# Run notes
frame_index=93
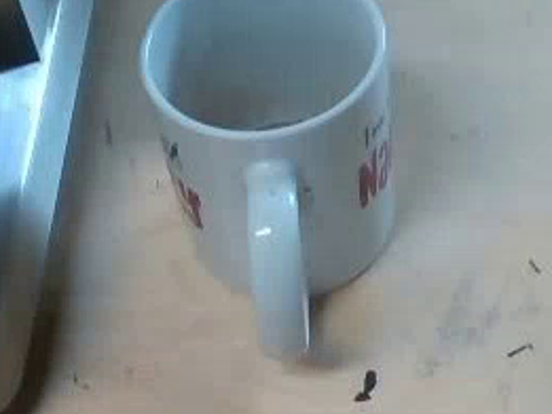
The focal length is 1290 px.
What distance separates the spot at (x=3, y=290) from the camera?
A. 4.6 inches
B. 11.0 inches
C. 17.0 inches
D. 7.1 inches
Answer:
C
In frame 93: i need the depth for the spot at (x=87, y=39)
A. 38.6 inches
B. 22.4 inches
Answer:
B
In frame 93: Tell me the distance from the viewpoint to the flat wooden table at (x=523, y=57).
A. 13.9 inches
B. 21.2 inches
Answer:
B
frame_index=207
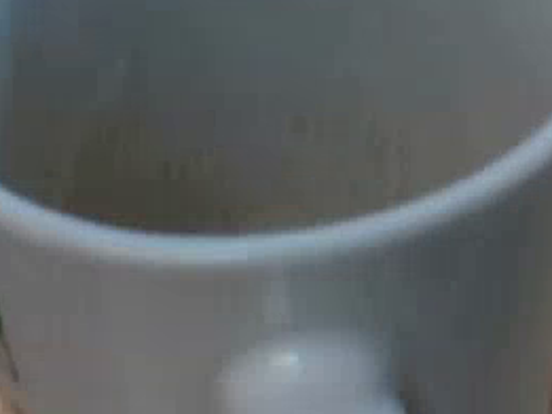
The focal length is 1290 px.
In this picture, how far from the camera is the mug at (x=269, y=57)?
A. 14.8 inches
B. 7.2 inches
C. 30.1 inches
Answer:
B
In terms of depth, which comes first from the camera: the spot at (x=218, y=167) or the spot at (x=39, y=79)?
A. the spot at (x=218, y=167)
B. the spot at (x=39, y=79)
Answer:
B
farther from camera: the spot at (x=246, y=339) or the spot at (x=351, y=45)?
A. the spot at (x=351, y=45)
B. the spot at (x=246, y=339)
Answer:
A
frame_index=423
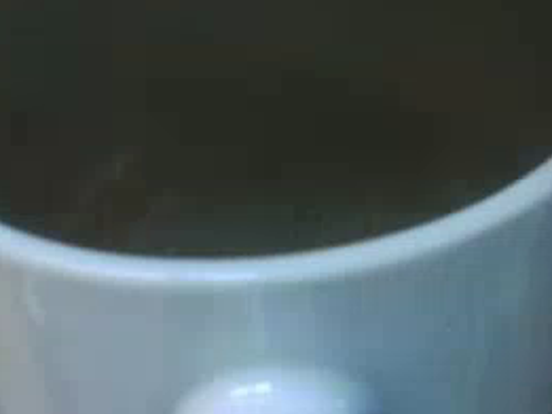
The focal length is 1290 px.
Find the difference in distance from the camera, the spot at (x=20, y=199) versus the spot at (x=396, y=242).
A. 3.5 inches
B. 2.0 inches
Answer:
B
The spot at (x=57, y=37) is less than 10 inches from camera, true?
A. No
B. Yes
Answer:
B
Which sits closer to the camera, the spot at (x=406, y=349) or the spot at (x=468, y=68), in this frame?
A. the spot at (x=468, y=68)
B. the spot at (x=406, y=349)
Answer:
B
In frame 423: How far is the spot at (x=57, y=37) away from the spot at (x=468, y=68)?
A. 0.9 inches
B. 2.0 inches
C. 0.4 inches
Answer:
B
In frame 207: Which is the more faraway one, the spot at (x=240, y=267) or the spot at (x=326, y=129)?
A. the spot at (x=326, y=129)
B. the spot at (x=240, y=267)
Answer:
A
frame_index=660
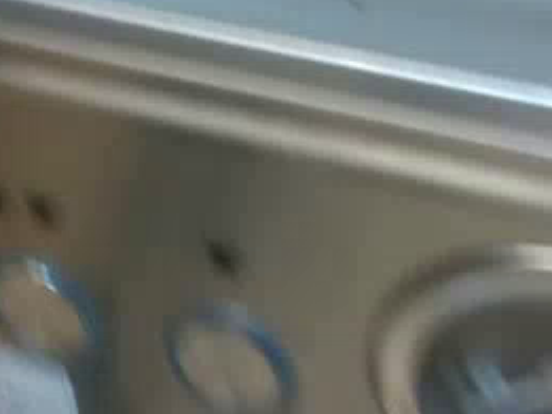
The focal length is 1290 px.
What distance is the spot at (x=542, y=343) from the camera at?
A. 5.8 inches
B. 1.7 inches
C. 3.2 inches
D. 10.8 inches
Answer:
A
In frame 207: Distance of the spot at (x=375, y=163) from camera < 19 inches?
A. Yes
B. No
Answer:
A
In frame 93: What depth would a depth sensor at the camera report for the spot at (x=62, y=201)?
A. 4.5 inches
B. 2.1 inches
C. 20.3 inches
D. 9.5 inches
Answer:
C
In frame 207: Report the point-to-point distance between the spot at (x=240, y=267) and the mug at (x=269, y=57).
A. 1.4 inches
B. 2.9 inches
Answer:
B
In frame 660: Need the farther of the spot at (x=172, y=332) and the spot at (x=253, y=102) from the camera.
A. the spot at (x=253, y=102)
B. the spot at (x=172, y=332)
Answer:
B
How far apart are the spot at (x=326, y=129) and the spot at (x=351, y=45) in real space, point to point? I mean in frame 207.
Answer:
0.6 inches
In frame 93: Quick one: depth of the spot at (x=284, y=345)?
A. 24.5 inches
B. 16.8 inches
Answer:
B
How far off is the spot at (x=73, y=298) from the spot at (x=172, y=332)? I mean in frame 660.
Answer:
0.6 inches
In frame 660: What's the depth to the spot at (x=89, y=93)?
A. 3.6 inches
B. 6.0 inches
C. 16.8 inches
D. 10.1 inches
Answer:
B
